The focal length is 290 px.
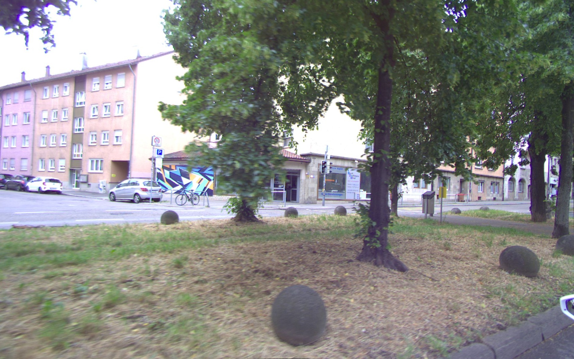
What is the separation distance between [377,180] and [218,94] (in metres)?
2.42

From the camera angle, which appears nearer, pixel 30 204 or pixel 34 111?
pixel 30 204

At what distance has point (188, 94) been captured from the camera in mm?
4297

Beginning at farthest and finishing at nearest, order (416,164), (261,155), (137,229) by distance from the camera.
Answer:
(137,229), (416,164), (261,155)

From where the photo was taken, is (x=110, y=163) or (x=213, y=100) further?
(x=110, y=163)

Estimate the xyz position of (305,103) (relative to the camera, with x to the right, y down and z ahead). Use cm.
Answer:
(19, -91, 357)

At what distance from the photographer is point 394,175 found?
572 centimetres

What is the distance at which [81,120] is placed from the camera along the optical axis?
3206 cm

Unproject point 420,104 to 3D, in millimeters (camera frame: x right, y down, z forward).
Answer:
(2291, -1294, 5136)

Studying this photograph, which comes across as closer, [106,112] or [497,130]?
[497,130]

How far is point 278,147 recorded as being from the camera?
3.09 meters

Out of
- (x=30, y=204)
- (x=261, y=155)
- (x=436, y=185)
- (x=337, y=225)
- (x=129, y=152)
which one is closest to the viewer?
(x=261, y=155)

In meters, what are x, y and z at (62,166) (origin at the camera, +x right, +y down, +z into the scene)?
(-25.17, -1.67, 32.76)

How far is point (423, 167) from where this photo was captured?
485cm

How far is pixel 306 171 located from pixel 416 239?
15731mm

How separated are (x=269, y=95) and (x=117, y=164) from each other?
32078mm

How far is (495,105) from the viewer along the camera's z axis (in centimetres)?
791

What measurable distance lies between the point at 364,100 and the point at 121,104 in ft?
102

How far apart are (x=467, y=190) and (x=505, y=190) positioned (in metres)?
10.5

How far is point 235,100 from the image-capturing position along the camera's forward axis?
3.33 m

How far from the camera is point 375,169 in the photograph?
4215 millimetres

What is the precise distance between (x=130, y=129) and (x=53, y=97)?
14.0 m

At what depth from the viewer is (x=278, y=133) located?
3.30 meters
